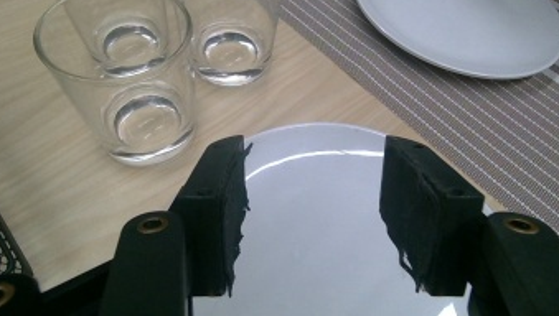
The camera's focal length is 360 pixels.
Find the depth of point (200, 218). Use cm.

7.5

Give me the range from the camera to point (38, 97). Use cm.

25.1

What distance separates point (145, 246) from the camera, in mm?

65

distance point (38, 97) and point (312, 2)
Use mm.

243

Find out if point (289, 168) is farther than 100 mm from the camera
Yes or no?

yes

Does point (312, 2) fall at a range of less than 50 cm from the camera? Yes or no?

yes

